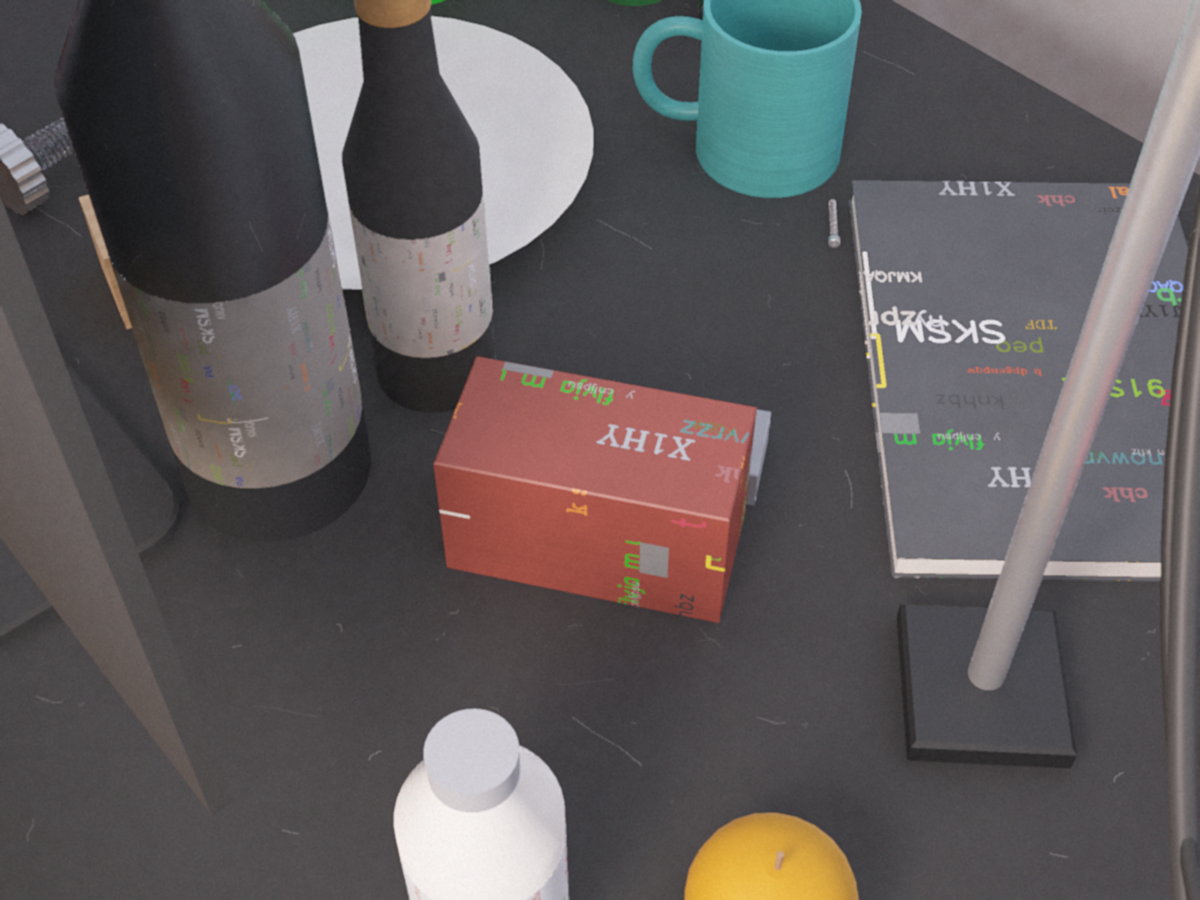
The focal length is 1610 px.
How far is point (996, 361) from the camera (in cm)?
78.4
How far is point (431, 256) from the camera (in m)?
0.70
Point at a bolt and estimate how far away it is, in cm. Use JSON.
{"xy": [833, 225], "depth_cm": 86.0}
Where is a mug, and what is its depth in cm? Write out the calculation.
Pixel: (762, 93)
Opposite edges: (643, 99), (848, 99)
Span in pixels = 848 - 643 = 205 px
Actual span ~ 11.3 cm
Distance = focal length * actual span / span in pixels = 1610 * 11.3 / 205 = 88.7 cm
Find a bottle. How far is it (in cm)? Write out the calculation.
Pixel: (481, 817)
Opposite edges: (396, 804), (563, 804)
Span in pixels = 563 - 396 = 167 px
Actual span ~ 5.6 cm
Distance = focal length * actual span / span in pixels = 1610 * 5.6 / 167 = 54.0 cm
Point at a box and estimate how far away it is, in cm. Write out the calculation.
Pixel: (595, 487)
Opposite edges: (568, 591), (610, 381)
Span in pixels = sqrt((610 - 568)**2 + (591 - 381)**2) = 214 px
Actual span ~ 9.6 cm
Distance = focal length * actual span / span in pixels = 1610 * 9.6 / 214 = 72.2 cm
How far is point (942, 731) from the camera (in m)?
0.66
